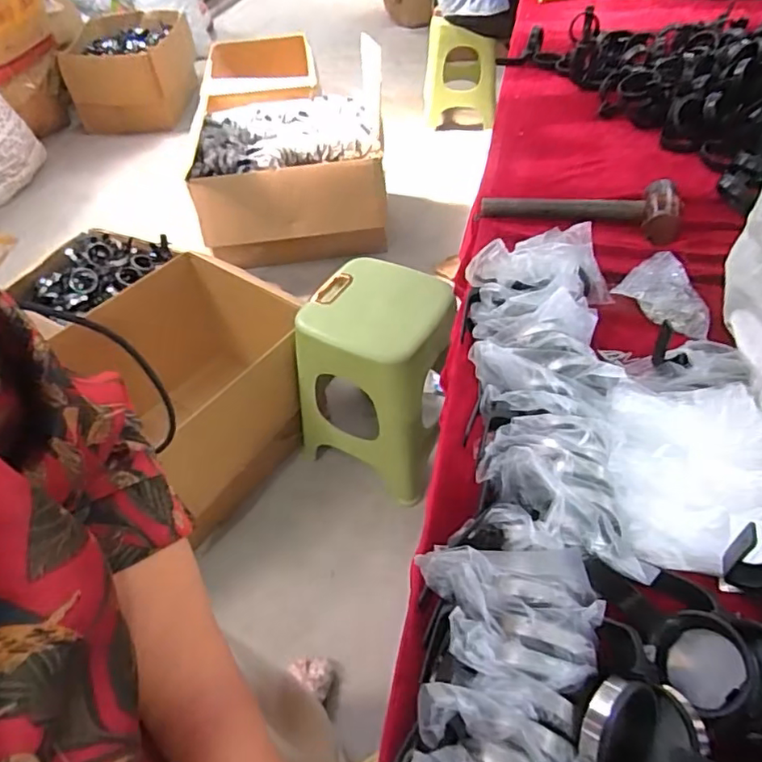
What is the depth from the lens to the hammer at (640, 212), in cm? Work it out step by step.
Opposite edges: (477, 212), (681, 211)
Real size across the line of sight ≈ 32.3 cm
Apparent size = √((681 - 477)² + (212 - 211)²) = 204 px
Focal length ≈ 560 px
Depth = focal length · real size / apparent size = 560 · 32.3 / 204 = 88.7 cm
